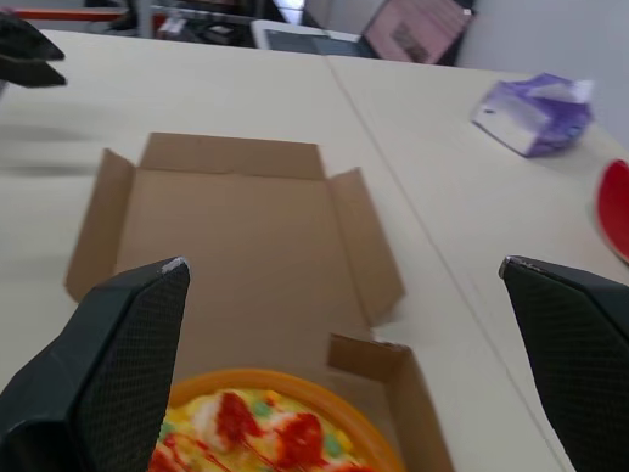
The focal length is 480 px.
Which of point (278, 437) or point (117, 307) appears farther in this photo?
point (278, 437)

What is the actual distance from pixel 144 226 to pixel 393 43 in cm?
84.9

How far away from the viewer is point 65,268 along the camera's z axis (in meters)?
0.298

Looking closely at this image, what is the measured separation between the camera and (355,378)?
11.50 inches

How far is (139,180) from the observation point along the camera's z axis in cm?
39.6

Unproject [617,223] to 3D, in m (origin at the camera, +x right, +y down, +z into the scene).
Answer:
(0.295, -0.012, 0.460)

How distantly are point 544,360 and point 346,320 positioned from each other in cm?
24.4

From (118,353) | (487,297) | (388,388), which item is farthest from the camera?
(487,297)

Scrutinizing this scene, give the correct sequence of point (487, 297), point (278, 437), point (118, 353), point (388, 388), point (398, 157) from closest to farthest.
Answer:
point (118, 353) < point (278, 437) < point (388, 388) < point (487, 297) < point (398, 157)

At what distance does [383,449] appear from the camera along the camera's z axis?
239 mm

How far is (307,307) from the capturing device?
331 mm

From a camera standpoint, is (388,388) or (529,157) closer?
(388,388)

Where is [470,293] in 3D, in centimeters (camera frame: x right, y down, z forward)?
(12.1, 4.5, 37.2)

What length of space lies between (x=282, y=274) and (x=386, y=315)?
0.262 feet

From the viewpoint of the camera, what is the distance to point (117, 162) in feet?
1.241

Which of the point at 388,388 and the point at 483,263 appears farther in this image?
the point at 483,263

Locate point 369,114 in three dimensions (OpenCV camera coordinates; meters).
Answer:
(0.065, -0.144, 0.567)

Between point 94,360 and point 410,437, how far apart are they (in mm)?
236

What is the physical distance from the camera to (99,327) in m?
0.067

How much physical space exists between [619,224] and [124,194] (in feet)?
1.486

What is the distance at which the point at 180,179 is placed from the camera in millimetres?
409

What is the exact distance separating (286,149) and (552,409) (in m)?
0.389

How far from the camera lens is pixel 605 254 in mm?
444
